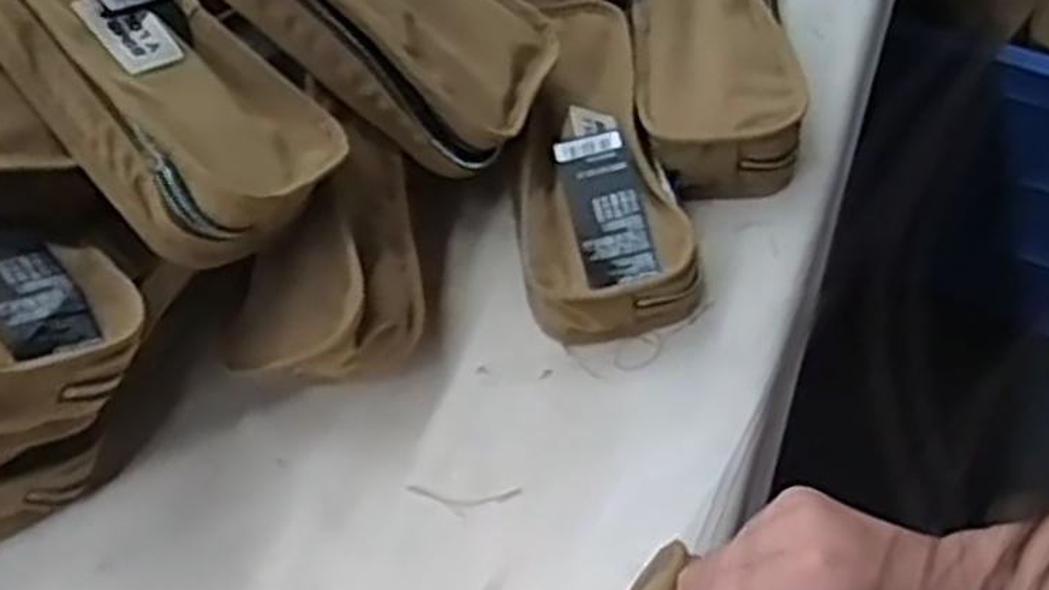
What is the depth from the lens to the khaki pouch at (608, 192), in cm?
56.0
